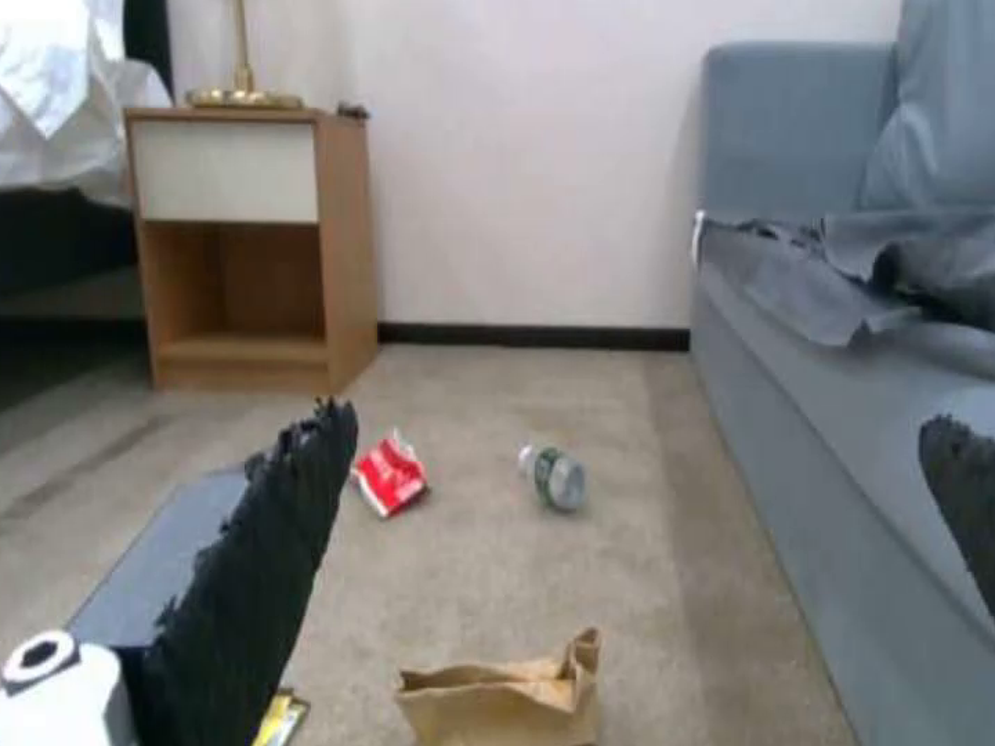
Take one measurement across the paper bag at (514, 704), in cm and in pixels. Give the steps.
Real span: about 17.0 cm
Edge pixels: (410, 728), (598, 686)
Span in the image = sqrt((598 - 410)^2 + (728 - 686)^2) = 193 px
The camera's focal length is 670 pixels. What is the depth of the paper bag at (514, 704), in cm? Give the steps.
Distance from the camera = focal length * real span / span in the image = 670 * 17.0 / 193 = 59.0 cm
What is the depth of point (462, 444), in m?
1.231
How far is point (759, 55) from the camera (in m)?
1.519
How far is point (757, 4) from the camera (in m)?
1.627
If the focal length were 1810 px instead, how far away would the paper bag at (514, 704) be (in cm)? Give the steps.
Distance from the camera = focal length * real span / span in the image = 1810 * 17.0 / 193 = 159.4 cm
